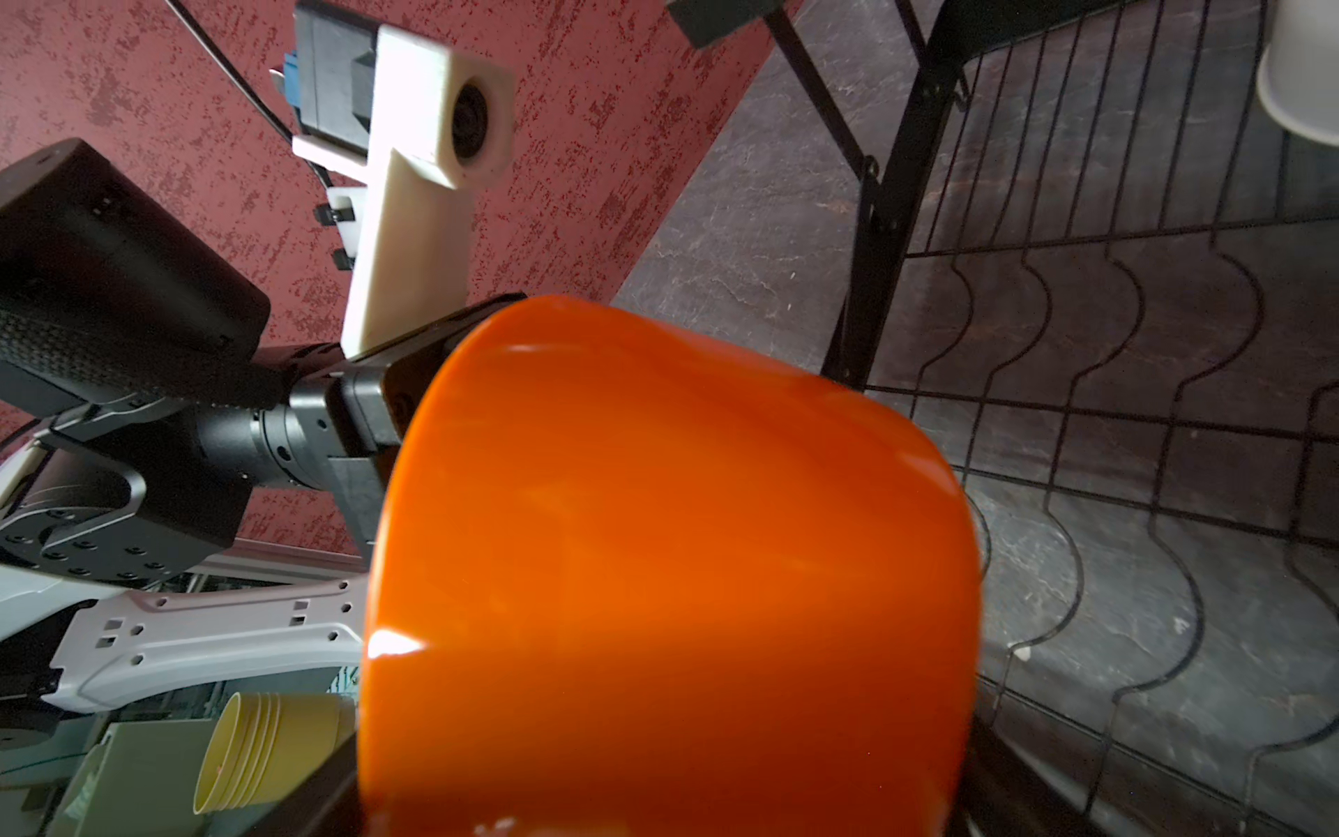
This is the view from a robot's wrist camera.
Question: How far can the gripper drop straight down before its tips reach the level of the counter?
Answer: 23 cm.

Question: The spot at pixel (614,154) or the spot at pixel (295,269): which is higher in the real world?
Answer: The spot at pixel (295,269).

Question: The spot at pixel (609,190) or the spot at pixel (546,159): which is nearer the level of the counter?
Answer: The spot at pixel (609,190).

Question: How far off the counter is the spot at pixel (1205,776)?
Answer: 0 cm.

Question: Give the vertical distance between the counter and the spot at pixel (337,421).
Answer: 28 cm.

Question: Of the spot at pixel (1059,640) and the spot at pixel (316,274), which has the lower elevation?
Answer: The spot at pixel (1059,640).

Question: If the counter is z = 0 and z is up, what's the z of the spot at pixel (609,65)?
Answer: 13 cm.

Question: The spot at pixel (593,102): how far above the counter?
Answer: 12 cm.

